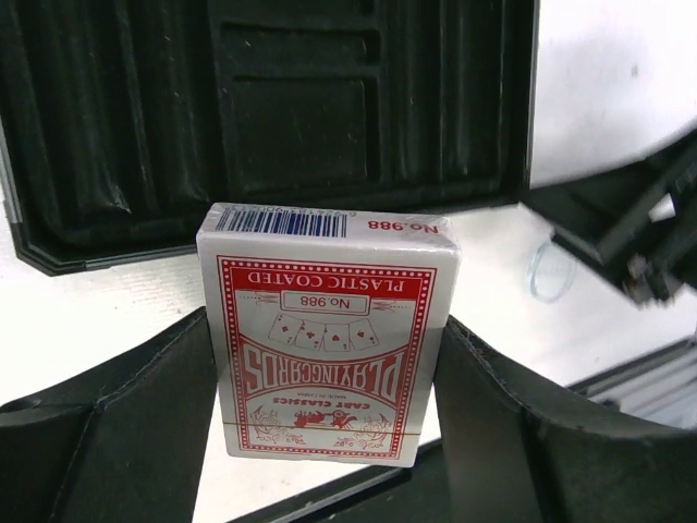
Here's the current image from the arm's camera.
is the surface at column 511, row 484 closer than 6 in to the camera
yes

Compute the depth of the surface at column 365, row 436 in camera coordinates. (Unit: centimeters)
Maybe 15 cm.

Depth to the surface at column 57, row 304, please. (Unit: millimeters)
Maybe 266 mm.

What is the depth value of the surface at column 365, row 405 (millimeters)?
I'd say 145 mm.

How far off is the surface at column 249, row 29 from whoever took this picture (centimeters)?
Approximately 26 cm.

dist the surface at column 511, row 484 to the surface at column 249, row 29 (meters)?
It comes to 0.26 m.

